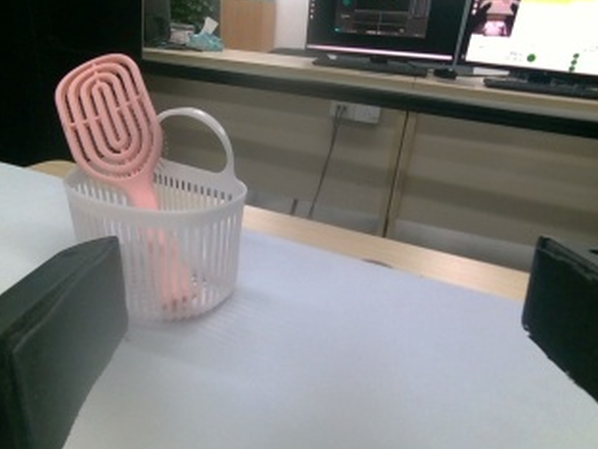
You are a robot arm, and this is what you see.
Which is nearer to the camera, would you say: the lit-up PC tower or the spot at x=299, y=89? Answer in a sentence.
I can't spot any lit-up PC tower.

Where in the image can you see the pink vented hairbrush?
x=110, y=123

